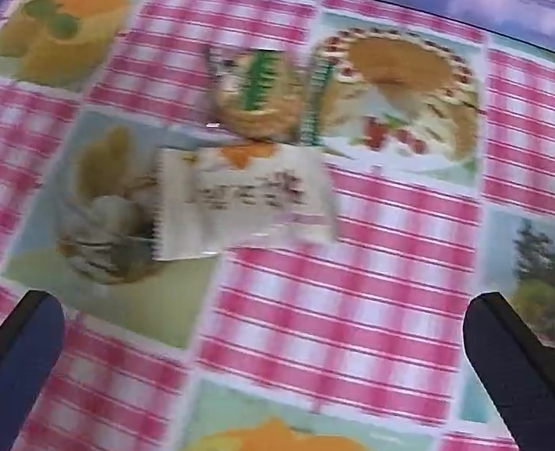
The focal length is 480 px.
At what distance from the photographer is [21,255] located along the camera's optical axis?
23.5 centimetres

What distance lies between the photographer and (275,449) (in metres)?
0.200

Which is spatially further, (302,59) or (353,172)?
(302,59)

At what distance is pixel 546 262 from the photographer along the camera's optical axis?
0.762ft

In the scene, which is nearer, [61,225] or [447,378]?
[447,378]

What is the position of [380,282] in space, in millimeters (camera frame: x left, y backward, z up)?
(-51, -231, -29)

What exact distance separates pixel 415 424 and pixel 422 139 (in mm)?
155

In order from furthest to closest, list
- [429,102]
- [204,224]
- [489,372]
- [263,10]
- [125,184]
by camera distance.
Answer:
[263,10] > [429,102] > [125,184] > [204,224] > [489,372]

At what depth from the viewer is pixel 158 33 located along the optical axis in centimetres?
29.8

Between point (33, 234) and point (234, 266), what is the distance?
114 millimetres

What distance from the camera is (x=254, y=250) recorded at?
23.8 centimetres

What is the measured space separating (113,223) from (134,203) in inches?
0.63

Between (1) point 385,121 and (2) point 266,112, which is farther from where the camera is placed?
(1) point 385,121

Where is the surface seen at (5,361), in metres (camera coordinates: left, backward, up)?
(0.051, -0.078, -0.028)

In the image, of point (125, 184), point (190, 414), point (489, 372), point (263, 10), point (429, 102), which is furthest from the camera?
point (263, 10)

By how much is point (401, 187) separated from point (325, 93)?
74 mm

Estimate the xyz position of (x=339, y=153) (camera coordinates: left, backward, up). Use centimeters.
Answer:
(-3.4, -25.9, 3.9)

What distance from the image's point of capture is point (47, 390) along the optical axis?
207 millimetres

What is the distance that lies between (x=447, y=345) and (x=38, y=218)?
225 millimetres

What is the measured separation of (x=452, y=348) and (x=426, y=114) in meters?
0.136

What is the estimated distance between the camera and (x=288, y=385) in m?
0.212

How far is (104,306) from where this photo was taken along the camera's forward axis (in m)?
0.226

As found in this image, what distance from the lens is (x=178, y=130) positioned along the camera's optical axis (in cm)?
26.6
